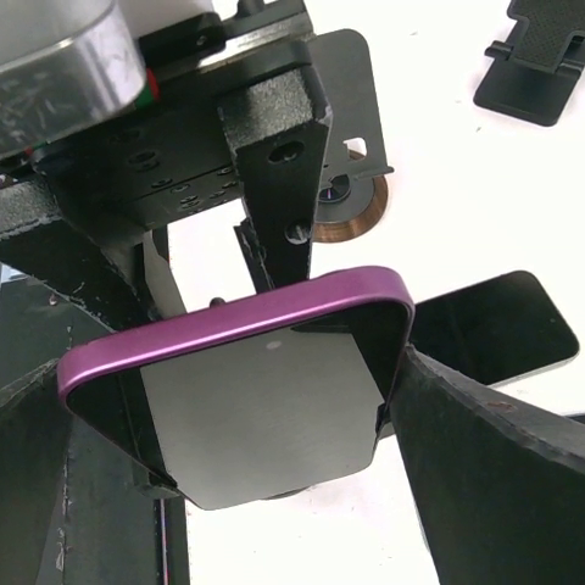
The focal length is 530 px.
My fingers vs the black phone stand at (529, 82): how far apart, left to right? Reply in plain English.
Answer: Looks like 25.0 centimeters to the right.
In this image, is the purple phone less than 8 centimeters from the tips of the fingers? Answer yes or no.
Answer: Yes.
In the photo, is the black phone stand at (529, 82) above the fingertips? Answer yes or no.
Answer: Yes.
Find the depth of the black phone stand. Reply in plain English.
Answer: Around 44.0 centimeters.
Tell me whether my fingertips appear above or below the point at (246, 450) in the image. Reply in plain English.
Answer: In the image, the fingertips are above the point at (246, 450).
